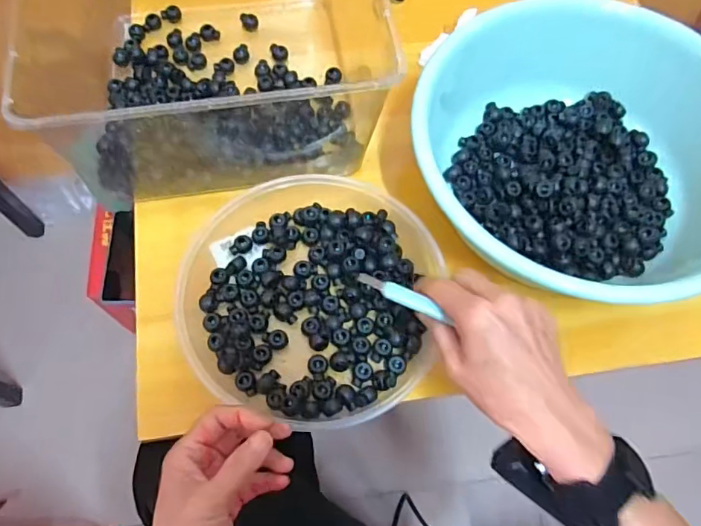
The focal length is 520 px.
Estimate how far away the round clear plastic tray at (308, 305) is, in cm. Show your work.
Endpoints: (178, 269), (445, 269)
True span: about 23.7 cm
Span in the image = 445 - 178 = 267 px
Distance = focal length * true span / span in the image = 520 * 23.7 / 267 = 46.2 cm
